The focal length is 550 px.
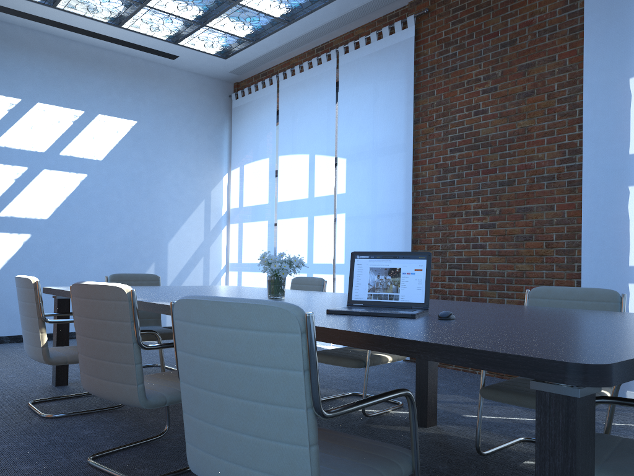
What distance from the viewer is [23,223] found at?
698 centimetres

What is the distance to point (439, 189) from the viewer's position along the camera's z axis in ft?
18.9

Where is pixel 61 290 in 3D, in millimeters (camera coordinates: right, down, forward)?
(-1922, 229, 4128)

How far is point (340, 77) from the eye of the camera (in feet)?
22.6

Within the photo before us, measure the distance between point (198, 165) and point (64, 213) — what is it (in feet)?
7.04

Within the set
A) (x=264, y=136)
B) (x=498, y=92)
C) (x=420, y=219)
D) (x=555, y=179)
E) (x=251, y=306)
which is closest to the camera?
(x=251, y=306)

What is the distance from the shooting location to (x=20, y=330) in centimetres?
695

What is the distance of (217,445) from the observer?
1.56m

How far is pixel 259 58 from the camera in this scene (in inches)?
310

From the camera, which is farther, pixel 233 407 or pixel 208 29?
pixel 208 29

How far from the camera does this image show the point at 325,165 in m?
7.05

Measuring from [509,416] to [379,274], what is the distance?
191cm

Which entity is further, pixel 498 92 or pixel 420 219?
pixel 420 219

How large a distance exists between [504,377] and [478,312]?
286 centimetres

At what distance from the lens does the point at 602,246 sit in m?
4.42

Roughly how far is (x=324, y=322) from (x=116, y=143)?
668 centimetres

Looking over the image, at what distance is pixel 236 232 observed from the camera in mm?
8669

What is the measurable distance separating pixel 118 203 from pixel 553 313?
257 inches

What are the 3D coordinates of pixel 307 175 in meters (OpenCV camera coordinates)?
(-0.13, -1.12, 7.33)

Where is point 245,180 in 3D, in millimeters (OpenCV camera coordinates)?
(-1108, -1226, 8497)

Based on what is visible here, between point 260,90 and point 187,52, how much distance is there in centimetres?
116

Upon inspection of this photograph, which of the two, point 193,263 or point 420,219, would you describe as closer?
point 420,219

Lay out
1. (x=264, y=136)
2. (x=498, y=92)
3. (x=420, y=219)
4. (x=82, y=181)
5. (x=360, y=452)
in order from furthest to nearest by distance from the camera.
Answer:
(x=264, y=136) > (x=82, y=181) > (x=420, y=219) > (x=498, y=92) > (x=360, y=452)
